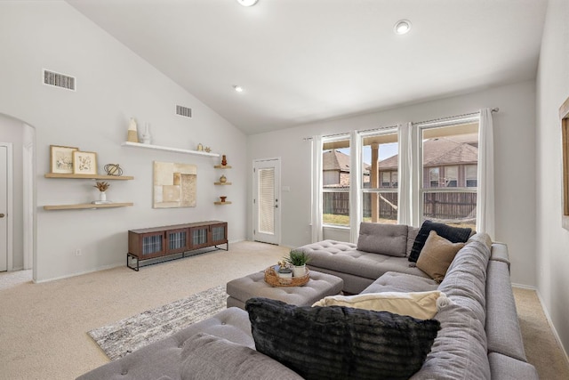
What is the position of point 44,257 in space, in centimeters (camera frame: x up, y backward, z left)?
(-91, -368, 323)

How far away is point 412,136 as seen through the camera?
166 inches

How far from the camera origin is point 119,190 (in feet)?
14.5

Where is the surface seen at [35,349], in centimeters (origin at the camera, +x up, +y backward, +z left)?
(-124, -213, 194)

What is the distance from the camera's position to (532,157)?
132 inches

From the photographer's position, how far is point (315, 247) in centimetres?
359

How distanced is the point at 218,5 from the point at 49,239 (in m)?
3.78

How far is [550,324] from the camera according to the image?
8.06ft

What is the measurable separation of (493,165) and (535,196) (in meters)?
0.57

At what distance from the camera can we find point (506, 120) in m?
3.52

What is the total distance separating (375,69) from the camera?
142 inches

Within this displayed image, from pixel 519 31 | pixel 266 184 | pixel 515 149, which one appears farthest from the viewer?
pixel 266 184

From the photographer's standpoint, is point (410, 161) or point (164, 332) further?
point (410, 161)

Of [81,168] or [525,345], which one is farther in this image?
[81,168]

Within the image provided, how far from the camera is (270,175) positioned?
6.14m

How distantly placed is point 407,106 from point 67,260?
18.2 feet

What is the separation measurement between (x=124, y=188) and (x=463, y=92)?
5.30 meters

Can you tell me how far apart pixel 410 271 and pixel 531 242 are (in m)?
1.96

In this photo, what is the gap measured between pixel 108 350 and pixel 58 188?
9.19 ft

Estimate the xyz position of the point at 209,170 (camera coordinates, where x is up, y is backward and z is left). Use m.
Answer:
(0.41, -5.73, 1.58)

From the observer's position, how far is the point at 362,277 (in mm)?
2969

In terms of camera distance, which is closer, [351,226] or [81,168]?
[81,168]

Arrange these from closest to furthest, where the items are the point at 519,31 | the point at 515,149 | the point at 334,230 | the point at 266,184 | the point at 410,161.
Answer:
1. the point at 519,31
2. the point at 515,149
3. the point at 410,161
4. the point at 334,230
5. the point at 266,184
